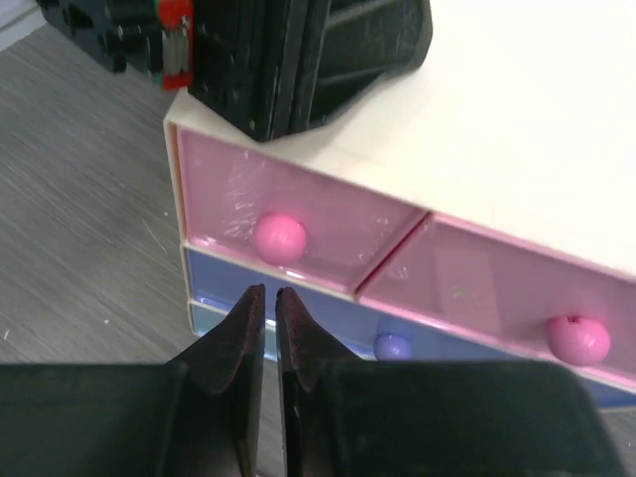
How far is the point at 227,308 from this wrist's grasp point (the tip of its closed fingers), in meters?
0.108

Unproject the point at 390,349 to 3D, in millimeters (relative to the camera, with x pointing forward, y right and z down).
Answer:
(218, 35, 55)

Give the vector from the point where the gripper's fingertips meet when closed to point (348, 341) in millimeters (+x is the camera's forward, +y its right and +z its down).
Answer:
(90, 34, 37)

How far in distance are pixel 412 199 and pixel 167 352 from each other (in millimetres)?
250

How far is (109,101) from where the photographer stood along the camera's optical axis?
0.394 metres

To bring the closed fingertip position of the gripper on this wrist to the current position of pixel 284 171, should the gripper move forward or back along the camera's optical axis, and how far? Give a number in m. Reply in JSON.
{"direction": "back", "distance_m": 0.023}

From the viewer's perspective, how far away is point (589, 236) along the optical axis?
0.131 m

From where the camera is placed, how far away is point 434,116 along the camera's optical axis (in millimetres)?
139

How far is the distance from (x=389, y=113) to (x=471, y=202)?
0.120ft

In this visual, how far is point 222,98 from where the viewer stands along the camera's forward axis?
3.77 inches

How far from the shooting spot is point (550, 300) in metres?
0.151

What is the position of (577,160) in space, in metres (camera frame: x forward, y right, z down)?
(0.144, 0.082, -0.025)

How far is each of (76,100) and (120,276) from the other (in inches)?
7.36

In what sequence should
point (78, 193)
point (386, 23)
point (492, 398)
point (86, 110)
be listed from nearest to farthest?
point (492, 398)
point (386, 23)
point (78, 193)
point (86, 110)

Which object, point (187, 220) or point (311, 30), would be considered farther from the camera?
point (187, 220)

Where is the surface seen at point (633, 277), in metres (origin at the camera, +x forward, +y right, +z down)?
(0.128, 0.088, 0.011)

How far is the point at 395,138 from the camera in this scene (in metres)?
0.131

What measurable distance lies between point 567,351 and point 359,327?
92 millimetres

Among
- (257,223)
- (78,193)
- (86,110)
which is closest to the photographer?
(257,223)

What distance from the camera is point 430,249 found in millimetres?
139

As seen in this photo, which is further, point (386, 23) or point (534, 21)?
point (534, 21)

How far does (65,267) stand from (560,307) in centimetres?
32.4

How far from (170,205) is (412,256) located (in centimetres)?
27.0

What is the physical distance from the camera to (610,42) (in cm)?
17.8

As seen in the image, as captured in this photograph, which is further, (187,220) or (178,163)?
(187,220)

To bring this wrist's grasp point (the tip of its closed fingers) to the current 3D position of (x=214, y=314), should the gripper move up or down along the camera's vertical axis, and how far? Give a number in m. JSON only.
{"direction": "down", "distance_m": 0.026}

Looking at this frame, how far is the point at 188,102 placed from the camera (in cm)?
11.7
